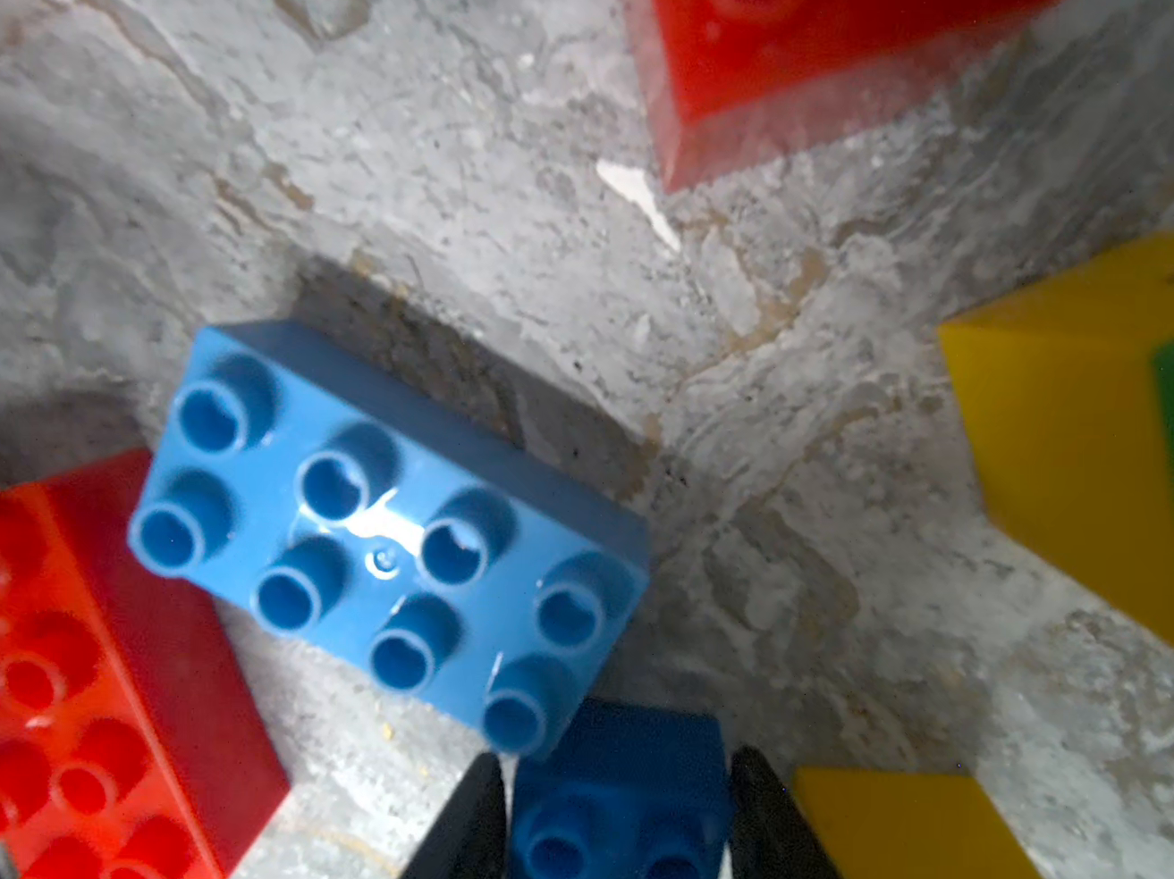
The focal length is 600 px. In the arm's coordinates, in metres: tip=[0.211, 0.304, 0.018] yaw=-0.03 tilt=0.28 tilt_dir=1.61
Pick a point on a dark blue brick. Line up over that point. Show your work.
Dark blue brick: at (611, 871)
Where the gripper would land: (625, 791)
Offset right in the picture: about -0.002 m
Offset up in the picture: about -0.004 m
Picture right, in the arm's axes = (cos(yaw), sin(yaw)) = (cos(-0.03), sin(-0.03)) = (1.000, -0.030)
Picture up, in the arm's axes = (-sin(yaw), cos(yaw)) = (0.030, 1.000)
Move = offset right * picture right + offset up * picture up = -0.002 * (1.000, -0.030) + (-0.004) * (0.030, 1.000) = (-0.002, -0.004) m
Target = tip + move = (0.211, 0.304) + (-0.002, -0.004) = (0.209, 0.300) m
Length of the move = sqrt((-0.002)^2 + (-0.004)^2) = 0.004 m
Already lined up (within 0.02 m)? 0.004 < 0.02, so yes
